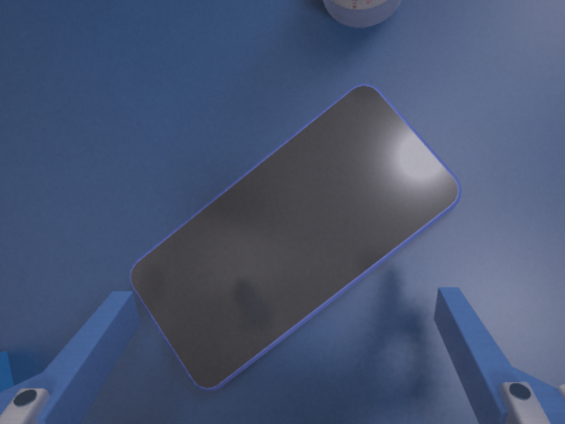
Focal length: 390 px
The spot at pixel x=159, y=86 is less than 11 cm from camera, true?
nope
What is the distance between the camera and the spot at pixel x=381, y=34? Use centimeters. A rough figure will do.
20 cm
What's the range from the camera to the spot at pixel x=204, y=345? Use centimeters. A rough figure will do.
20 cm
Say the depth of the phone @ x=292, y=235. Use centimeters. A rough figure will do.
19 cm
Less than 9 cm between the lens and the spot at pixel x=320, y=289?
nope
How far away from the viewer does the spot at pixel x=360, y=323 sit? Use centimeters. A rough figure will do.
19 cm
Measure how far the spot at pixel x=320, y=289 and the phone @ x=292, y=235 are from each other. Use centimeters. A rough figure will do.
3 cm
